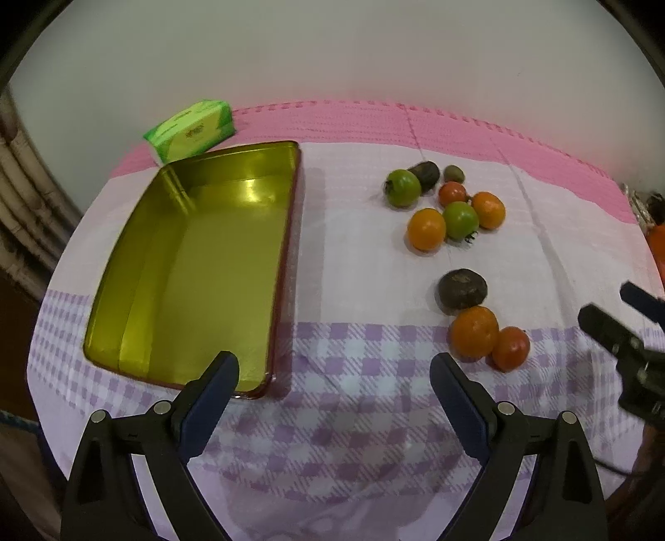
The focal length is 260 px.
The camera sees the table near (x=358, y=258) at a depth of 21.6 cm.
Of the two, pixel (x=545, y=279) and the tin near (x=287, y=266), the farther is pixel (x=545, y=279).
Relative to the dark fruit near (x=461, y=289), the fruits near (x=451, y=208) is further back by 3.6 cm.
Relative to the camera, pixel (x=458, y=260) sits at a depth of 21.2 cm.
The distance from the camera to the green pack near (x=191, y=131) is 28.4 cm.
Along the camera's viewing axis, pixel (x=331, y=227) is 23.4 cm out.
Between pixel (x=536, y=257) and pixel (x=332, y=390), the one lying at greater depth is pixel (x=536, y=257).
